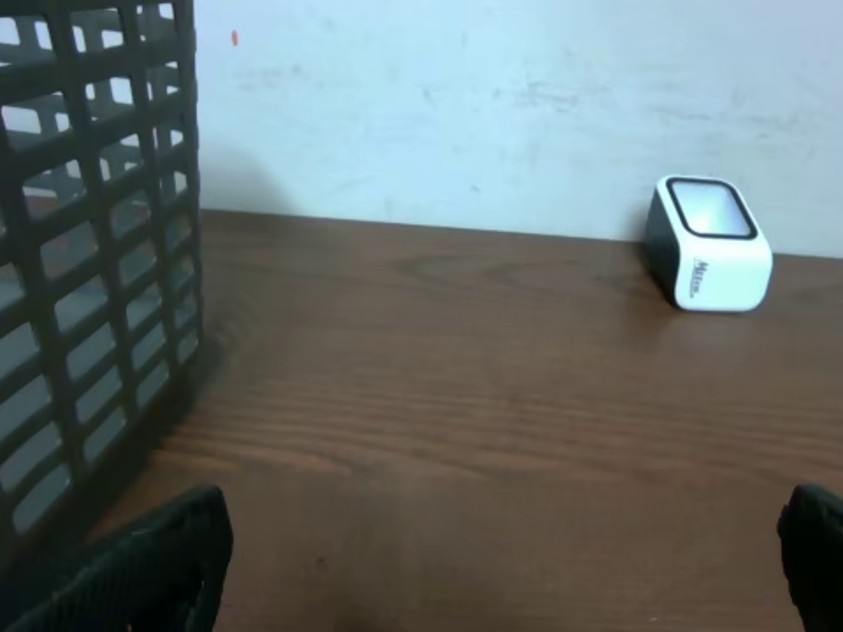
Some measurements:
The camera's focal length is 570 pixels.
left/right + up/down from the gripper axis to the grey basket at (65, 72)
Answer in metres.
0.143 m to the left / 0.063 m up
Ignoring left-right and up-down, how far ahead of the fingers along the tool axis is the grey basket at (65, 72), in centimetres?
13.1 cm
